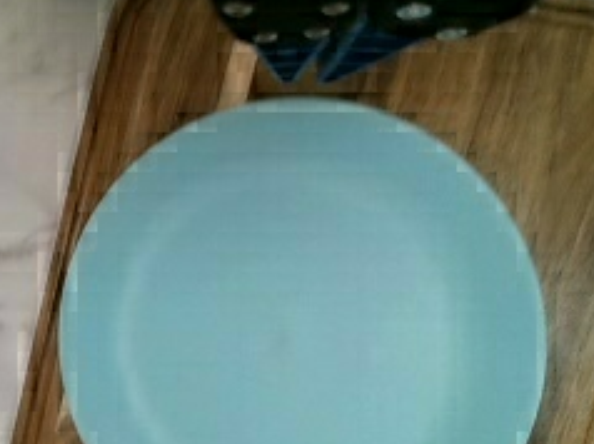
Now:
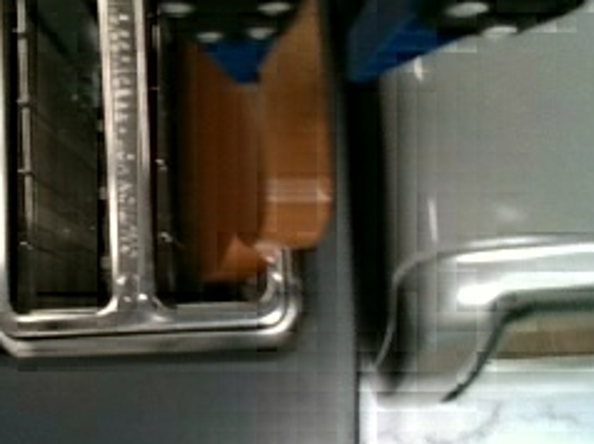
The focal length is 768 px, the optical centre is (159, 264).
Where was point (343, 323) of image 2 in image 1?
out of view
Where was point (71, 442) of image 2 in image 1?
out of view
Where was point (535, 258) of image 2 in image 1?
out of view
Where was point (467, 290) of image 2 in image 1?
out of view
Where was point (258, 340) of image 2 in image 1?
out of view
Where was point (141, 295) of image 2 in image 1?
out of view
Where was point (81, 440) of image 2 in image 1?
out of view
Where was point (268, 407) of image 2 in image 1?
out of view
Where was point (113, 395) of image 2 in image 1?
out of view
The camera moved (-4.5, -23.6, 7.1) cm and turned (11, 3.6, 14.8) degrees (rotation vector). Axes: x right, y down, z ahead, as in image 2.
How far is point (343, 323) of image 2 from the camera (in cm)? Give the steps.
Same point in image 1: out of view, so can't triangulate
Depth by eye ≈ 22.4 cm
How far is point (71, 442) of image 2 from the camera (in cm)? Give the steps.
Same point in image 1: out of view, so can't triangulate
Depth by eye ≈ 23.9 cm
